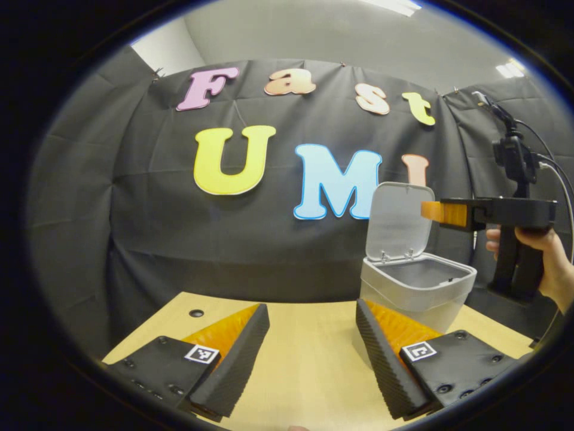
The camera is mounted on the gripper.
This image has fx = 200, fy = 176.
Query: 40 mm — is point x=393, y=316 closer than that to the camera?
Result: Nope.
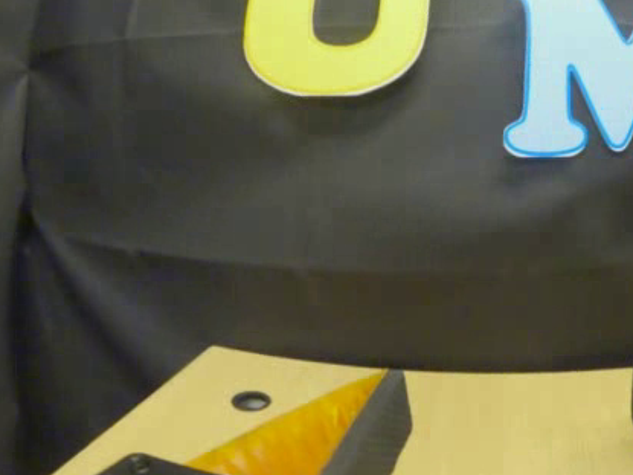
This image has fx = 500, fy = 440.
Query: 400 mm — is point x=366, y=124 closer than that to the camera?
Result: Nope.
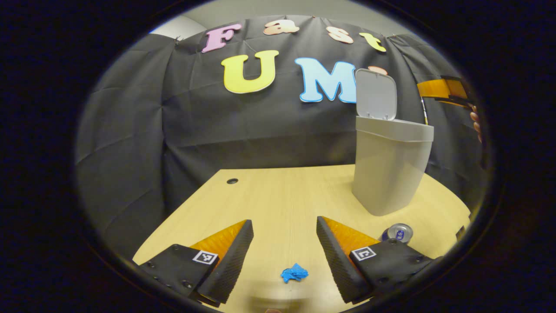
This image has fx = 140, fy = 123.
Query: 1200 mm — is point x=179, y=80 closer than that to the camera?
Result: Yep.
